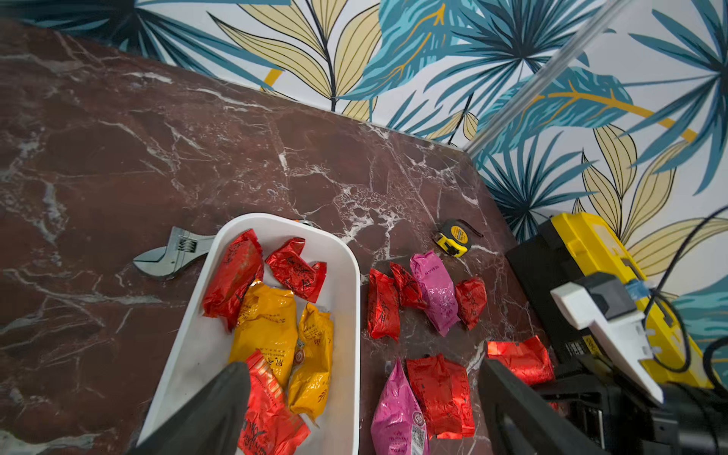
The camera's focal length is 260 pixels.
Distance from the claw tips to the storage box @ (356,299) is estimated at 0.202 meters.
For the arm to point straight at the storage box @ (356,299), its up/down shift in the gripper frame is 0.116 meters down.
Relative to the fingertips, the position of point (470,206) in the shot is higher.
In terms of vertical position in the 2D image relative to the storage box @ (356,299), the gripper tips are further down.
